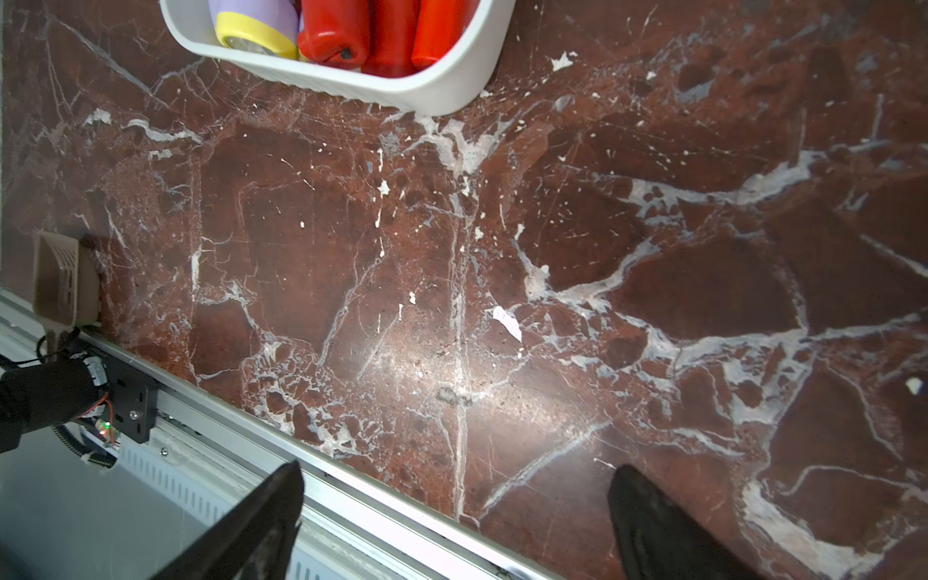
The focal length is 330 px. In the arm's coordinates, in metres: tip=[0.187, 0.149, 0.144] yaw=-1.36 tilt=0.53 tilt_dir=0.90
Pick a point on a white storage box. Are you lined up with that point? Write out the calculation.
White storage box: pixel (191, 29)
Going straight down, the gripper lands at: (524, 357)
Gap right in the picture ≈ -0.230 m
Gap up in the picture ≈ 0.213 m
Picture right, in the arm's axes = (cos(yaw), sin(yaw)) = (cos(-1.36), sin(-1.36)) = (0.209, -0.978)
Picture up, in the arm's axes = (-sin(yaw), cos(yaw)) = (0.978, 0.209)
Move = gap right × picture right + gap up × picture up = -0.230 × (0.209, -0.978) + 0.213 × (0.978, 0.209) = (0.160, 0.269) m
Target = tip + move = (0.187, 0.149) + (0.160, 0.269) = (0.347, 0.418) m
Length of the move = √(0.160² + 0.269²) = 0.313 m
Lined up (within 0.02 m)? 0.313 ≥ 0.02, so no
